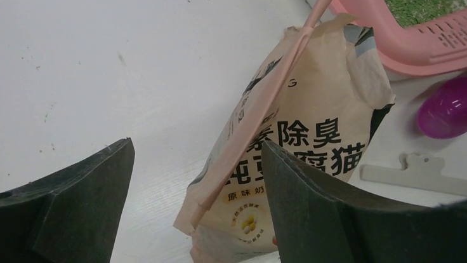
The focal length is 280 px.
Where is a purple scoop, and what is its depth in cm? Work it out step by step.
Location: (445, 112)
Endpoints: (444, 84), (444, 138)
Apparent size = 138 − 84 = 54 px
Physical size ≈ 7.4 cm
Depth = focal length × physical size / apparent size = 280 × 7.4 / 54 = 38.4 cm
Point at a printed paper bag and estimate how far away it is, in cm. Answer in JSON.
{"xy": [332, 101], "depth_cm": 19.5}
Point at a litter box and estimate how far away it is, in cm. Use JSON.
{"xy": [424, 49], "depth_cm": 32.7}
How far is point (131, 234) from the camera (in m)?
0.371
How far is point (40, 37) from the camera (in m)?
0.505
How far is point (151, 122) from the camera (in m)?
0.427
